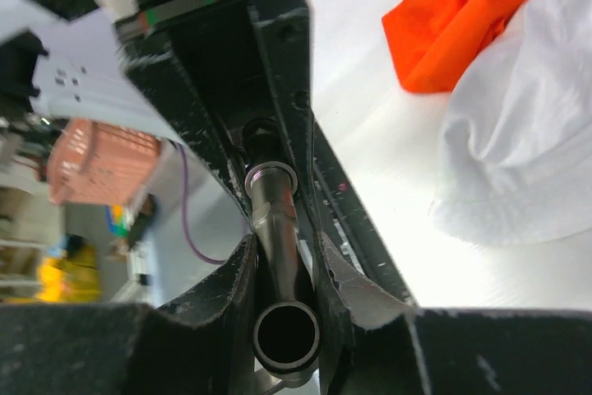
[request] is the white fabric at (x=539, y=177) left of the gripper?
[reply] nope
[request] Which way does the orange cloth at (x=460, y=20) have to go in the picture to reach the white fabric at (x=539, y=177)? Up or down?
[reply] down
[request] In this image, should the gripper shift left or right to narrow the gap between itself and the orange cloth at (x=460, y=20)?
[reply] right
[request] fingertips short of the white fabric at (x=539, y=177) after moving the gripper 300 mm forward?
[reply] nope
